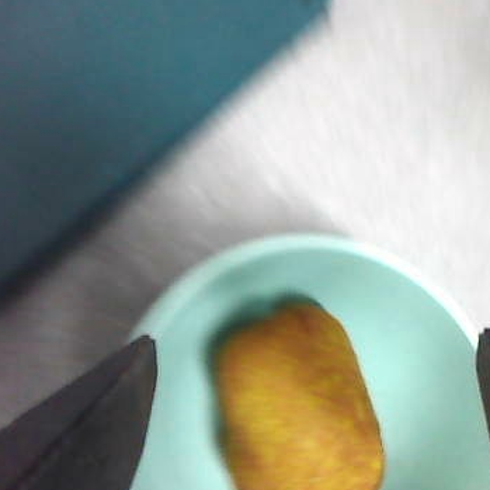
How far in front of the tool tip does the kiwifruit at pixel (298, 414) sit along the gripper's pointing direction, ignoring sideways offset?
Roughly 0.058 meters ahead of the tips.

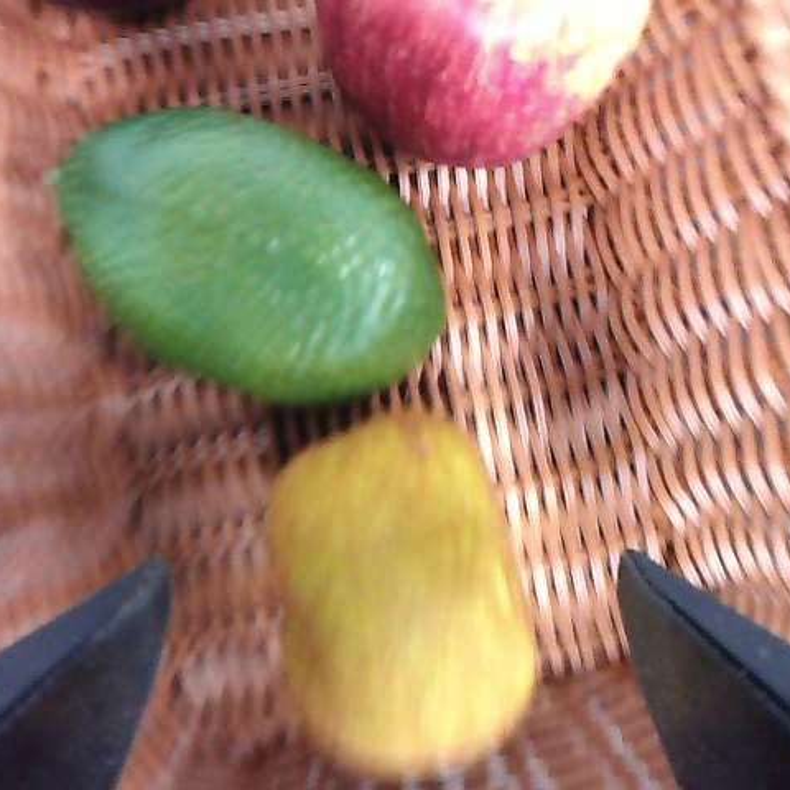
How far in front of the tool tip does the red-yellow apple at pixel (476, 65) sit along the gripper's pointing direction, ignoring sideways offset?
Roughly 0.053 meters ahead of the tips.

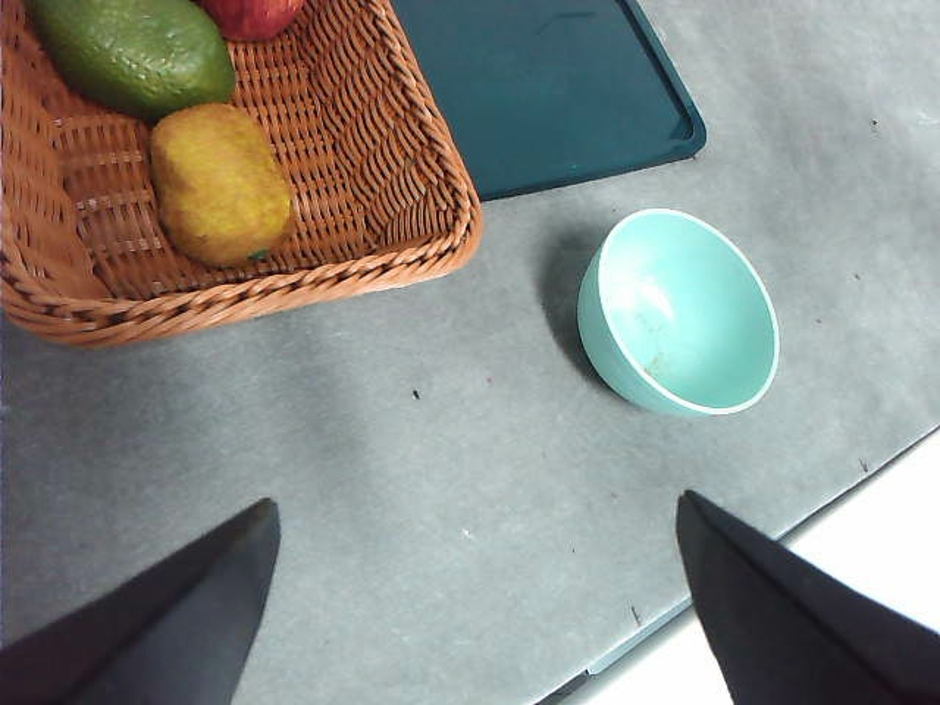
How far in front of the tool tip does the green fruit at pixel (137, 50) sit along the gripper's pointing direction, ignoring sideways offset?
Roughly 0.197 meters ahead of the tips.

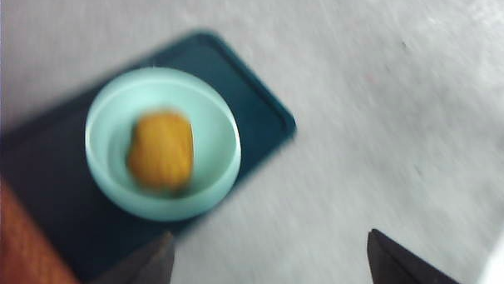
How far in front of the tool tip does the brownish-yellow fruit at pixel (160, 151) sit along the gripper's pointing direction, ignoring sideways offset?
Roughly 0.190 meters ahead of the tips.

